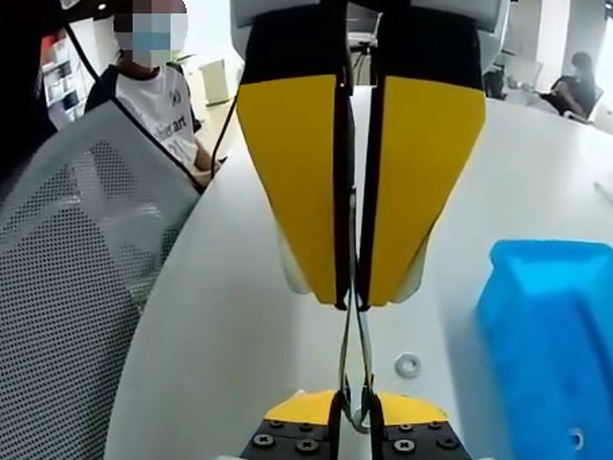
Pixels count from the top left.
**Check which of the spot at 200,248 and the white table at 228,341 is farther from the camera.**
spot at 200,248

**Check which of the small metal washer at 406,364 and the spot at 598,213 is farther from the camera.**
spot at 598,213

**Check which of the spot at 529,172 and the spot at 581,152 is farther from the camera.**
spot at 581,152

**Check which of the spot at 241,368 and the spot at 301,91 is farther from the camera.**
spot at 241,368

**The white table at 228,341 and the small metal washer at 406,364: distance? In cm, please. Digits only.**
11.3

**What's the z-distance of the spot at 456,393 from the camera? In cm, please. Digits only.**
12.4

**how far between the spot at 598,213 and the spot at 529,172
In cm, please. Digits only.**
11.6

